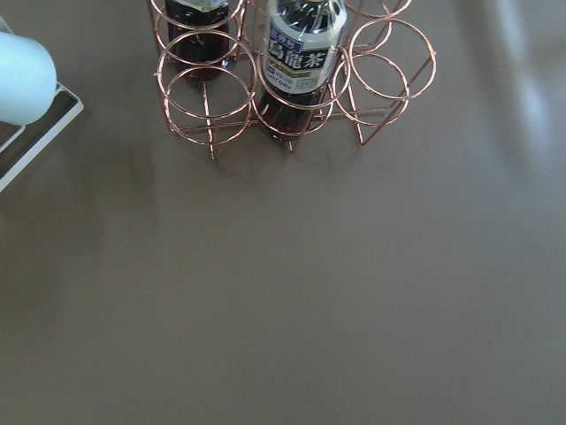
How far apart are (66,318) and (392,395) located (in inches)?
13.60

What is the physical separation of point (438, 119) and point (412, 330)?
266 millimetres

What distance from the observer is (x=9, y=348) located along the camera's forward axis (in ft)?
1.288

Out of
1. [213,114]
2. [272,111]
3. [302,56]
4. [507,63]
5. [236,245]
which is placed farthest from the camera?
[507,63]

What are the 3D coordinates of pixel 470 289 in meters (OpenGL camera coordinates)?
(0.219, -0.087, -0.482)

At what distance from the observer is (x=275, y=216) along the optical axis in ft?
1.525

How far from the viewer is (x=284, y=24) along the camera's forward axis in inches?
12.18

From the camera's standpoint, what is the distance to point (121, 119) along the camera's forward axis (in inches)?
18.14

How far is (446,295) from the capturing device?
0.476m

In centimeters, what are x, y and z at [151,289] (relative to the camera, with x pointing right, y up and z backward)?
(-13.6, -7.8, -42.6)

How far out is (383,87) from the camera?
0.525 meters

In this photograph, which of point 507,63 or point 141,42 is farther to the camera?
point 507,63

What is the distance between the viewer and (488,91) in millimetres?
549

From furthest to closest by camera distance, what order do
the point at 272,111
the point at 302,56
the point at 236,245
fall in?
the point at 236,245, the point at 272,111, the point at 302,56

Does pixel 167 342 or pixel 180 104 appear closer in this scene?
pixel 167 342

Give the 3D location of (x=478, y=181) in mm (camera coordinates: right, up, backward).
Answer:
(244, 42, -516)

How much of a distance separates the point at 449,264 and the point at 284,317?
0.677 ft

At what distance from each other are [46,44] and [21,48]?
16.3 cm

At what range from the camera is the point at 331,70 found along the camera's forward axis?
0.410 metres

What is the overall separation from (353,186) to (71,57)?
356 millimetres

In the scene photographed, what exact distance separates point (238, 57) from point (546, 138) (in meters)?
0.417

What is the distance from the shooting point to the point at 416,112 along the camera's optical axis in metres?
0.525

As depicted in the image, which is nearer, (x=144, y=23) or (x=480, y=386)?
(x=480, y=386)
